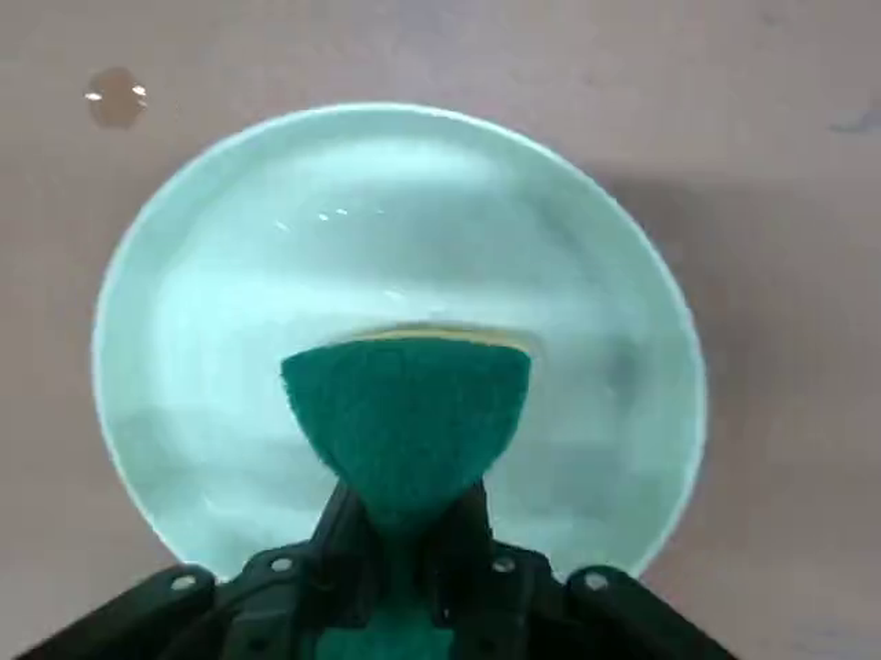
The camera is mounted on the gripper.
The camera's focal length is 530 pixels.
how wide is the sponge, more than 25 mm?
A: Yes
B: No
A

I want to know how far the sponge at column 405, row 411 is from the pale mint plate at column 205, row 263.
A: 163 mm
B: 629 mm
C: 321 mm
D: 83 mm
D

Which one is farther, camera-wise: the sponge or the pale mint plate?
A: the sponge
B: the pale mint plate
B

